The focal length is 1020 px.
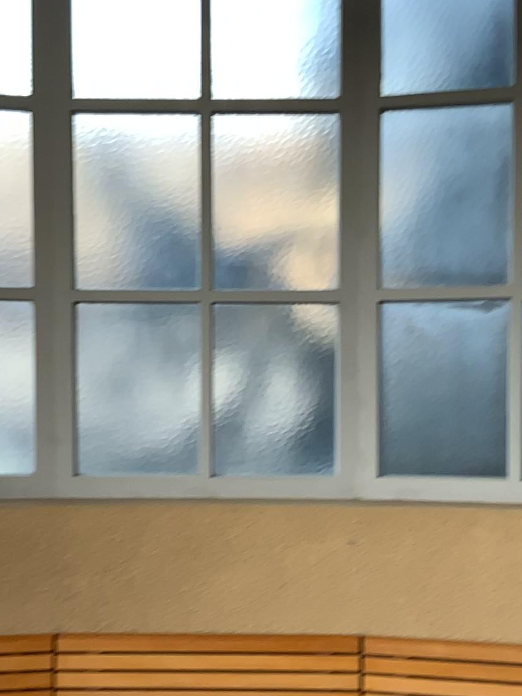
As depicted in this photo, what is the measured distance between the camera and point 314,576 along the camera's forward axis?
3.58 metres

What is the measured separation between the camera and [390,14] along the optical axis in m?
3.83

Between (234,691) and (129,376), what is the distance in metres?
1.20

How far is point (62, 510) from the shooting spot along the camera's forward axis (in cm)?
364

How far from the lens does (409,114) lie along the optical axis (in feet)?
12.4

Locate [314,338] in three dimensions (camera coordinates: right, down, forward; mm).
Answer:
(200, -34, 3794)

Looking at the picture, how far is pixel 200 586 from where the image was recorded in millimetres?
3599

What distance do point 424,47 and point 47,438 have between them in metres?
1.99

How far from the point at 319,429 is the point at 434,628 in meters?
0.83

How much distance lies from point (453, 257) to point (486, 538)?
3.36 ft

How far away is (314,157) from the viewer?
12.5 feet

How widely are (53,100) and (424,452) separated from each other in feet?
6.15

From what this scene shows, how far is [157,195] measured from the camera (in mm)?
3817

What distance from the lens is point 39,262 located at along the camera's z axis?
378 centimetres

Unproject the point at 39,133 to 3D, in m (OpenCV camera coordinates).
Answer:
(-0.81, -0.78, 3.79)

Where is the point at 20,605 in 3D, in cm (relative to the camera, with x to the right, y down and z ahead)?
(-85, 91, 356)

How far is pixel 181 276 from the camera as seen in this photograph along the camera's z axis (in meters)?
3.81
